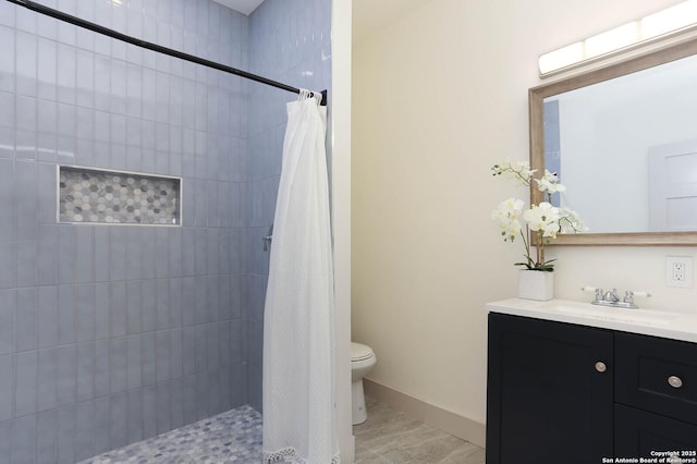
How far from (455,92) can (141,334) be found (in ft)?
7.80

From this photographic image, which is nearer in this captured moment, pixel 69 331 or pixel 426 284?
pixel 69 331

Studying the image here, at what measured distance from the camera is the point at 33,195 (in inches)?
76.1

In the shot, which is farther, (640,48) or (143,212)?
(143,212)

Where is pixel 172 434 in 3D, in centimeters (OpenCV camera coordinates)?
(-106, 122, 231)

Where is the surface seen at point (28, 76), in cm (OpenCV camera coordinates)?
(-160, -78, 192)

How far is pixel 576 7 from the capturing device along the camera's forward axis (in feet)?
6.08

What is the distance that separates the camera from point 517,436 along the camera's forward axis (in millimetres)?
1606

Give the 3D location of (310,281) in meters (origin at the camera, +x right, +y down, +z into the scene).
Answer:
(-0.18, 0.23, 1.81)

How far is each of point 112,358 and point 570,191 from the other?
2577mm

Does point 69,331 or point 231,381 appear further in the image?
point 231,381

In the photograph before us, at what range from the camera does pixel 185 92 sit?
8.01 ft

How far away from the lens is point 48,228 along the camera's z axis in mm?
1976

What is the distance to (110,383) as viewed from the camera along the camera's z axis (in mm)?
2141

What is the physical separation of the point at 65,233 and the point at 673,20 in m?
2.96

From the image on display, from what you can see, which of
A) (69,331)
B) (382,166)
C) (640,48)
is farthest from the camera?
(382,166)

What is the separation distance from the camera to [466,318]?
2.28m

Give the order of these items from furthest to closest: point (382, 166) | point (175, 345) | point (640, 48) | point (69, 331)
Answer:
point (382, 166) > point (175, 345) > point (69, 331) > point (640, 48)

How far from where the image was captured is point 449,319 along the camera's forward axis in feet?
7.80

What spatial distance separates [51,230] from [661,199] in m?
2.87

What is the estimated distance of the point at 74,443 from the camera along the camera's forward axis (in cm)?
202

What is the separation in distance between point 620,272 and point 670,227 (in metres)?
0.27

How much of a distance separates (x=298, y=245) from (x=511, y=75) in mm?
1471
